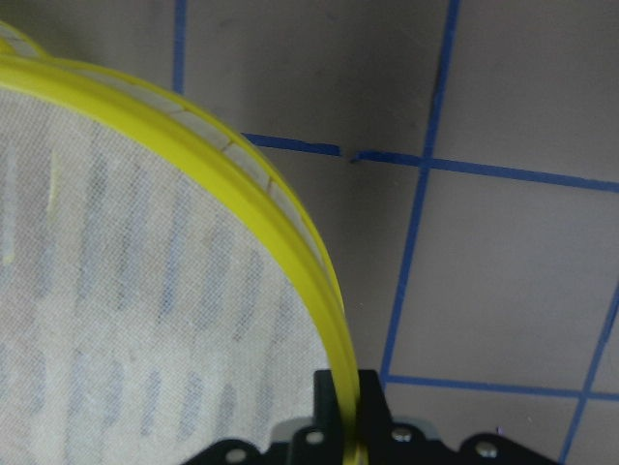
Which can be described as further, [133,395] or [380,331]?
[380,331]

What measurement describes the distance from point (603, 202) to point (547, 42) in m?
0.171

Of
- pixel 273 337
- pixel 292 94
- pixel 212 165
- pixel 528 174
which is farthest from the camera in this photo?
pixel 528 174

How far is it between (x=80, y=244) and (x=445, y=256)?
37.8cm

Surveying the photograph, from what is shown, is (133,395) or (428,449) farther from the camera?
(133,395)

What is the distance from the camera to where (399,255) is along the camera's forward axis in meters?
0.456

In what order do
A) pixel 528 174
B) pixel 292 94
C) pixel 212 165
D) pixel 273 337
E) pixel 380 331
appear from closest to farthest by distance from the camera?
pixel 212 165 < pixel 273 337 < pixel 292 94 < pixel 528 174 < pixel 380 331

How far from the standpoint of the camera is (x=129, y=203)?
13.8cm

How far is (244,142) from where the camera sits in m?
0.130

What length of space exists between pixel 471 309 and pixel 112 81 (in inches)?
17.41

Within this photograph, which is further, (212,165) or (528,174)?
(528,174)

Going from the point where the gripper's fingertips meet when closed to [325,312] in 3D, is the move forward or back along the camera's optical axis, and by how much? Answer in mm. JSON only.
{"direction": "back", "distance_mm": 39}

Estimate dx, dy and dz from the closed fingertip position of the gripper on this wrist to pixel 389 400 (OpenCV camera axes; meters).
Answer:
(0.072, 0.132, 0.343)

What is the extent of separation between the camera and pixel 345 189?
43.4cm

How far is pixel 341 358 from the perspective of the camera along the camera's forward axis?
0.125 metres

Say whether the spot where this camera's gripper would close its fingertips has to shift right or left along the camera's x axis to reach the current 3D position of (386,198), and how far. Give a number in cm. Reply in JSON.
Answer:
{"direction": "right", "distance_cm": 5.9}

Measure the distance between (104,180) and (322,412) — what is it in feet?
0.307

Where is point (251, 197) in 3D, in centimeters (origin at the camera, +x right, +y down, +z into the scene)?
(-1.5, -0.8, 10.8)

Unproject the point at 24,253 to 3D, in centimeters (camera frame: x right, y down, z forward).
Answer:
(-9.5, 0.8, 14.6)

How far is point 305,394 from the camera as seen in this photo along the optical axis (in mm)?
164

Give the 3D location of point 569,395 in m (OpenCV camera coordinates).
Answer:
(0.294, 0.192, 0.515)

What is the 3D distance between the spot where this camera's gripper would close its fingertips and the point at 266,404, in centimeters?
3.2

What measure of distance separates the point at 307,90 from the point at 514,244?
0.854ft

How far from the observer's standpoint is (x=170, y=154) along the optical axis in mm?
103

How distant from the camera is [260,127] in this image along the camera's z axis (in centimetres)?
41.4

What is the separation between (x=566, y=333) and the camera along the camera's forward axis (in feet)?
1.613

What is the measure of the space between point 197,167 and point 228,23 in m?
0.332
